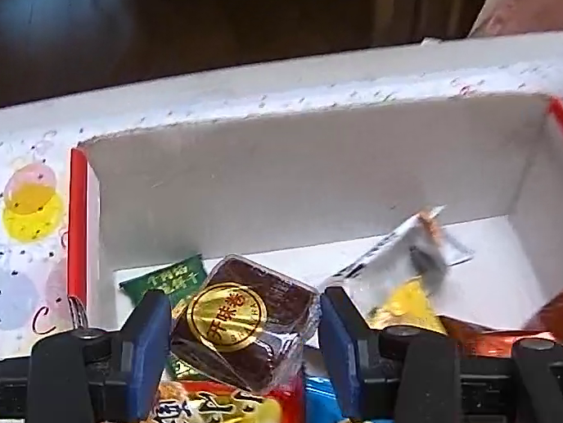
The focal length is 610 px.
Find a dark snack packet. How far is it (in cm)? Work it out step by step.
Pixel: (242, 329)
Opposite edges: (221, 381), (270, 269)
Apparent span = sqrt((270 - 221)**2 + (381 - 269)**2) = 122 px
Actual span ~ 3.2 cm
Depth = focal length * actual span / apparent span = 610 * 3.2 / 122 = 16.0 cm
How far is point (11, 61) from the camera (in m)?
1.814
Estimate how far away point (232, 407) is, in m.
0.250
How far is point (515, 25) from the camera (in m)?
0.824
